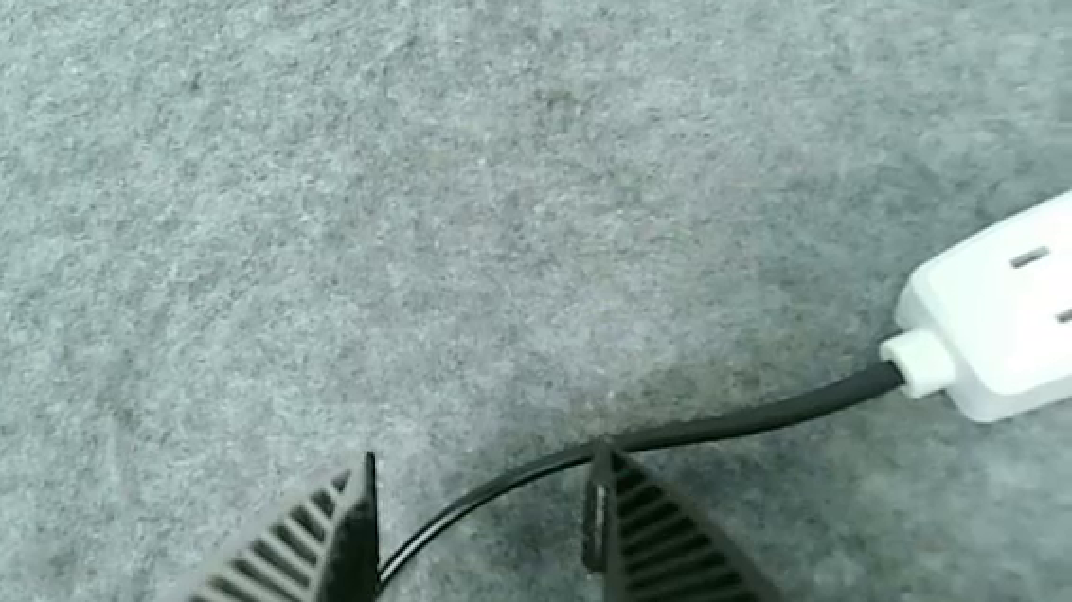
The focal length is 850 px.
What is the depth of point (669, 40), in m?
0.210
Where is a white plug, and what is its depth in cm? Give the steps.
Position in the image: (985, 309)
Edge pixels: (976, 235), (976, 419)
Apparent span = 419 - 235 = 184 px
Real span ≈ 3.2 cm
Depth = focal length * real span / apparent span = 850 * 3.2 / 184 = 14.8 cm
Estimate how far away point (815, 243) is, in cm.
17.8
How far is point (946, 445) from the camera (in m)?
0.155
